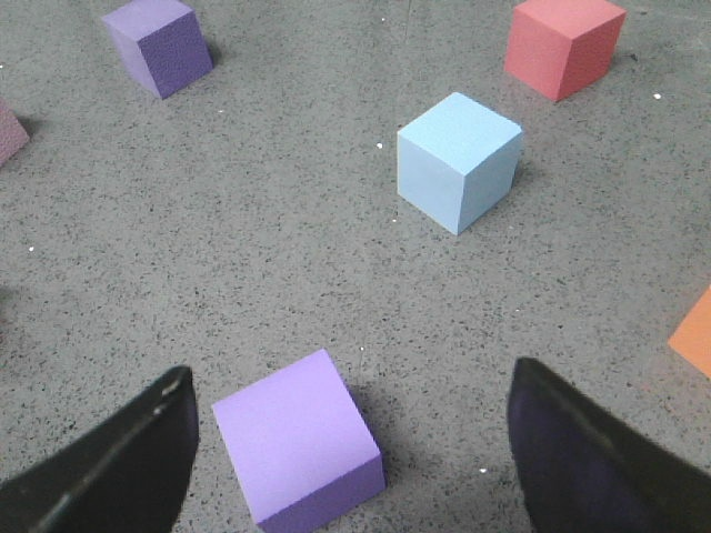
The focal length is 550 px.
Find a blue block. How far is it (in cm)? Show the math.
Location: (460, 149)
Edges: (419, 207), (490, 111)
Size in the image = sqrt((490 - 419)^2 + (207 - 111)^2) = 119 px
Physical size: about 8.2 cm
Distance from the camera = focal length * physical size / size in the image = 550 * 8.2 / 119 = 37.9 cm
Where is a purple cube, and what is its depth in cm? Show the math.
Location: (302, 449)
Edges: (237, 479), (362, 417)
Size in the image = sqrt((362 - 237)^2 + (479 - 417)^2) = 140 px
Physical size: about 6.1 cm
Distance from the camera = focal length * physical size / size in the image = 550 * 6.1 / 140 = 24.0 cm
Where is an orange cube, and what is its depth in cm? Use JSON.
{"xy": [690, 341], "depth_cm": 31.2}
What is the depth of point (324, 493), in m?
0.247
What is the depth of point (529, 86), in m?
0.478
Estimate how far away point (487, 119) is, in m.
0.370
